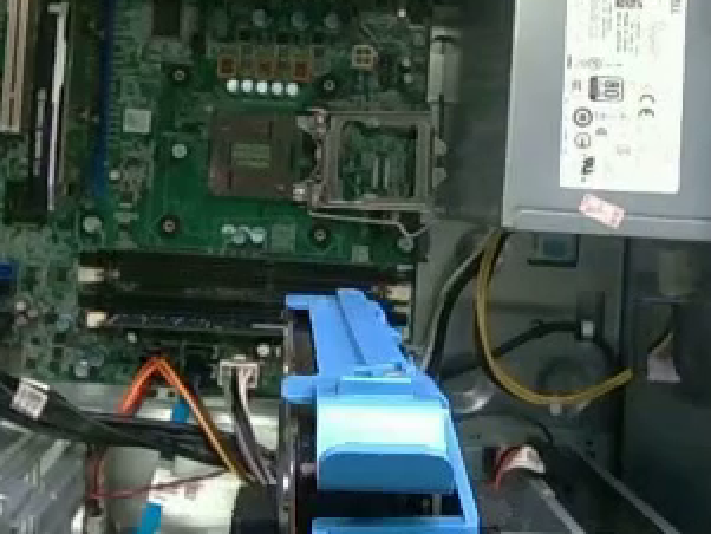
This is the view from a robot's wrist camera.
3D distance between the spot at (530, 244) and the spot at (253, 471): 18 cm
depth at the spot at (192, 34): 45 cm
lens-to-spot at (253, 471) distance: 42 cm
the spot at (242, 303) distance from lens: 46 cm
